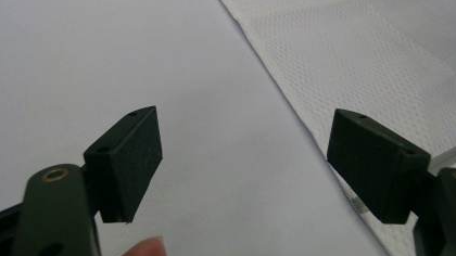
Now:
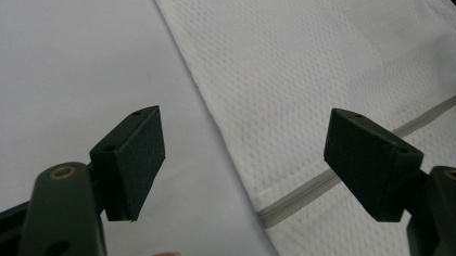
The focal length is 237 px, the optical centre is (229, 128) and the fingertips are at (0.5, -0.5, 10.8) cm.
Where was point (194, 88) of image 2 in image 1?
[286, 102]
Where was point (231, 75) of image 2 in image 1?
[313, 91]
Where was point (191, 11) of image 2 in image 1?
[275, 45]
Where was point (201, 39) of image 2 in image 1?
[285, 66]
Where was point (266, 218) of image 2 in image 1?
[359, 205]
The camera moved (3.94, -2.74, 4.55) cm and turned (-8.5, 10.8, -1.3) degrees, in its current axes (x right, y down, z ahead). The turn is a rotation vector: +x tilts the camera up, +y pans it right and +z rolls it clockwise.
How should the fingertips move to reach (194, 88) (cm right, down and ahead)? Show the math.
In image 1: (286, 102)
Lens distortion: small
With the camera's turn undone = (286, 102) rotated by (8.5, -10.8, 1.3) degrees = (242, 68)
Disparity in x = 242 − 194 = 48 px
Pixels from centre = 242 − 229 = 13 px
Depth = (focal length × move right − pixels from centre × move ahead) / disparity = (237 × 3.94 − 13 × 4.55) / 48 = (933.78 − 59.15) / 48 = 874.63 / 48 = 18.2 cm
Right of the camera = (x − centre x) × depth / focal length = (194 − 229) × 18.2 / 237 = -2.7 cm
Down from the camera = (y − centre y) × depth / focal length = (88 − 128) × 18.2 / 237 = -3.1 cm
From the fingertips = (right, down, depth) − fingertips = (-2.7, -3.1, 18.2) − (0.5, -0.5, 10.8) = (-3.2, -2.6, 7.4) cm
If I closed now, would that point be between the fingertips? no
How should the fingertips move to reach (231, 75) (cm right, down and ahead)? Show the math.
In image 1: (313, 91)
Lens distortion: small
With the camera's turn undone = (313, 91) rotated by (8.5, -10.8, 1.3) degrees = (268, 58)
Disparity in x = 268 − 231 = 37 px
Pixels from centre = 268 − 229 = 39 px
Depth = (focal length × move right − pixels from centre × move ahead) / disparity = (237 × 3.94 − 39 × 4.55) / 37 = (933.78 − 177.45) / 37 = 756.33 / 37 = 20.4 cm
Right of the camera = (x − centre x) × depth / focal length = (231 − 229) × 20.4 / 237 = 0.2 cm
Down from the camera = (y − centre y) × depth / focal length = (75 − 128) × 20.4 / 237 = -4.6 cm
From the fingertips = (right, down, depth) − fingertips = (0.2, -4.6, 20.4) − (0.5, -0.5, 10.8) = (-0.3, -4.1, 9.6) cm
If I closed now, would that point be between the fingertips? no
